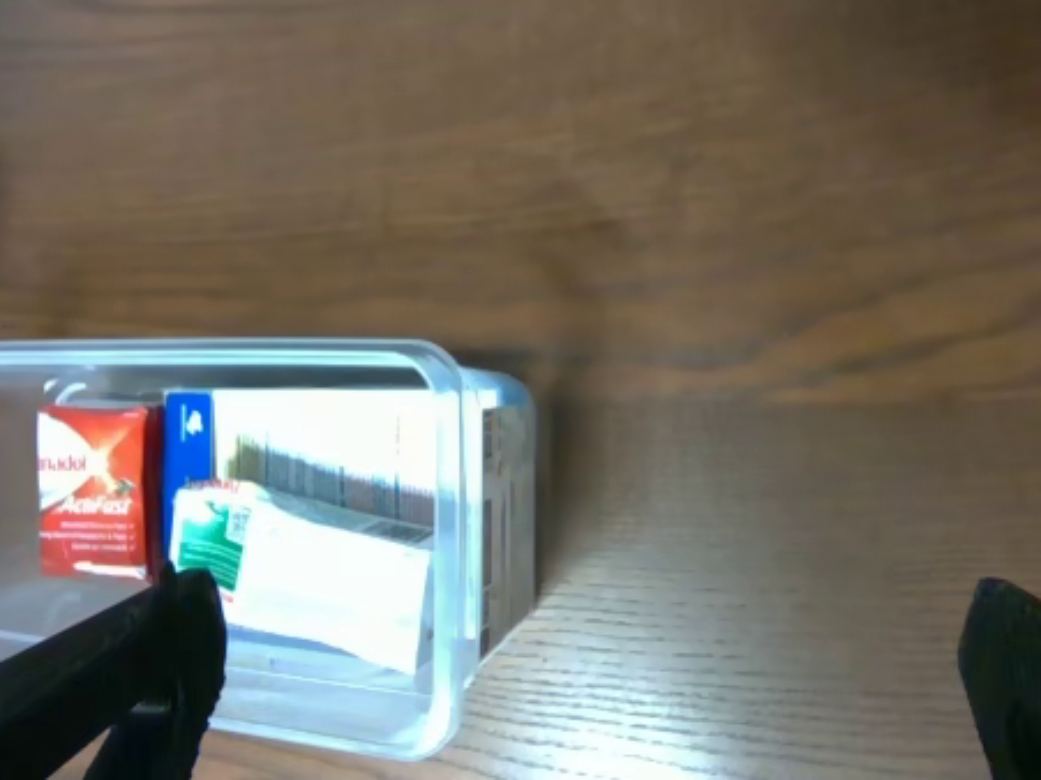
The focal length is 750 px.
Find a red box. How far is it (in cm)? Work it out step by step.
Location: (98, 441)
Edge pixels: (96, 408), (100, 574)
Span in pixels = √((100 - 96)² + (574 - 408)²) = 166 px
Physical span ≈ 7.4 cm
Distance = focal length × physical span / span in pixels = 750 × 7.4 / 166 = 33.4 cm
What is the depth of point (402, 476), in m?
0.308
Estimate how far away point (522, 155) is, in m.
0.334
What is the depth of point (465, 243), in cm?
34.0
